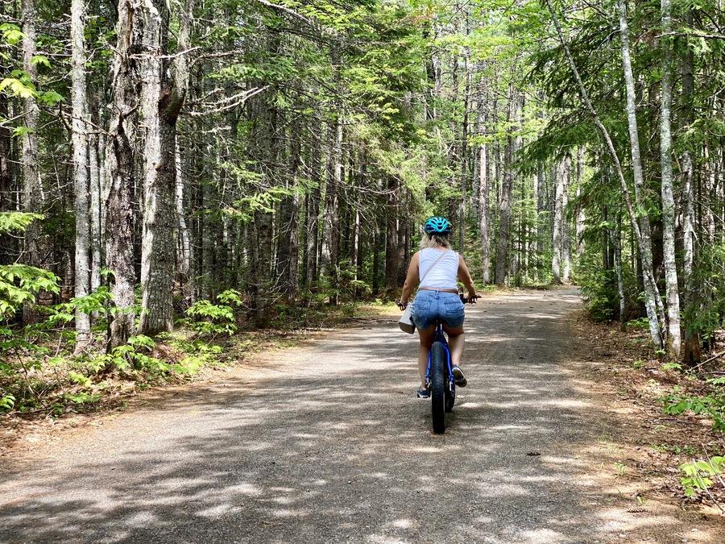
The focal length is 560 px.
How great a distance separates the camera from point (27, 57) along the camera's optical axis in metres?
11.9

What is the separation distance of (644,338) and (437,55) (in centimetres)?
2054

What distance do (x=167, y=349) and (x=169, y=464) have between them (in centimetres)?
517

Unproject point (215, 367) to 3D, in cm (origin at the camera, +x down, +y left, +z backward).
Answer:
(170, 264, -1007)

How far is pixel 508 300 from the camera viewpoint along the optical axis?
25328mm

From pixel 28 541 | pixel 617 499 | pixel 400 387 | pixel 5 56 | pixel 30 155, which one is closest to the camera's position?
pixel 28 541

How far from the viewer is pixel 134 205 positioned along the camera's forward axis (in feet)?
28.5

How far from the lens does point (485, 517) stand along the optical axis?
364cm

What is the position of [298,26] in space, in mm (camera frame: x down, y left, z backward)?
(-6226, 1628, -14281)

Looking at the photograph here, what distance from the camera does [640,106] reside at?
11.0 meters

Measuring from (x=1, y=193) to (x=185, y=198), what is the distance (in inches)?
191

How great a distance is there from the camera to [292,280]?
17.3m

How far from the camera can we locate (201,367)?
9789 mm

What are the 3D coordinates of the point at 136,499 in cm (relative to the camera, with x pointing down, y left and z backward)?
(161, 160, -397)

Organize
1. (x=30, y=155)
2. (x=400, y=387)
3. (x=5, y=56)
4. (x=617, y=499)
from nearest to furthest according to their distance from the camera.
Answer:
(x=617, y=499) < (x=400, y=387) < (x=5, y=56) < (x=30, y=155)

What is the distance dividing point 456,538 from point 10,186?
1730cm

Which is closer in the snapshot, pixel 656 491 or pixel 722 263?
pixel 656 491

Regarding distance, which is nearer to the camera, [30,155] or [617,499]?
[617,499]

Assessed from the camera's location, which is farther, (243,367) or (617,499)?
(243,367)

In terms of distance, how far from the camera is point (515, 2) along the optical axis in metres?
12.5

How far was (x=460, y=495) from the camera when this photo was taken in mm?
3998

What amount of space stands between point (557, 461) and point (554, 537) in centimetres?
147

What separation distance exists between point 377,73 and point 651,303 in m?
12.0
